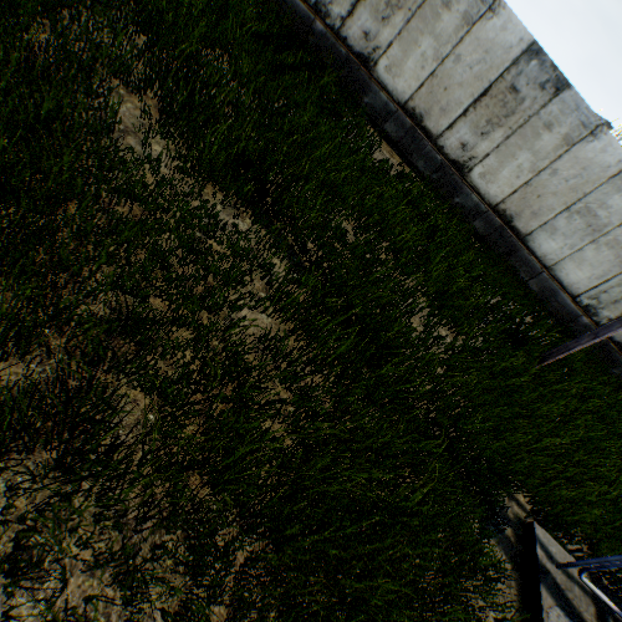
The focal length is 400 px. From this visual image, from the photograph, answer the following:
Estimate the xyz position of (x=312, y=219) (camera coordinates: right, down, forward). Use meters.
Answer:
(0.03, -1.41, 6.19)

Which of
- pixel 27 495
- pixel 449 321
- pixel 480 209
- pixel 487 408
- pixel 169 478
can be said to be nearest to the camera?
pixel 27 495

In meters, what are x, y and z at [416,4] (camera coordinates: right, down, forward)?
(2.45, -7.15, 9.46)

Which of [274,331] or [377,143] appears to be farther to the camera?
[377,143]

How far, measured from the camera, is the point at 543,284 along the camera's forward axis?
11.7 m

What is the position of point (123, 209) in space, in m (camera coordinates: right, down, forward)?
(-1.91, -1.03, 4.08)

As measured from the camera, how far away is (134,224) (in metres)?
3.88

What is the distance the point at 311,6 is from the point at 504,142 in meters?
5.95

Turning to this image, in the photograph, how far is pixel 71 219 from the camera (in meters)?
3.43

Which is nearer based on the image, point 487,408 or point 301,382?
point 301,382

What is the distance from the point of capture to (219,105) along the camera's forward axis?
6.02 m

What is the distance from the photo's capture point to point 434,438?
5.02 m

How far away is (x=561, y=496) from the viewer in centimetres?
627

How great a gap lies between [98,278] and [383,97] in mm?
9676

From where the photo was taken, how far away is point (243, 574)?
2.81m

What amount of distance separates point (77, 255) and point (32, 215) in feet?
1.50

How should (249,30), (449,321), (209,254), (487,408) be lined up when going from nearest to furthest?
(209,254) < (487,408) < (449,321) < (249,30)

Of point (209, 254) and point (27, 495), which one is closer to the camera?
point (27, 495)

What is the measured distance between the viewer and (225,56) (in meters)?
7.60

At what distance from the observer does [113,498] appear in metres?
2.47

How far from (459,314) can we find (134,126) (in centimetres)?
601

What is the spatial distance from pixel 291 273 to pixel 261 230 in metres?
0.71

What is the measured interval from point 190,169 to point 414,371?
402 cm
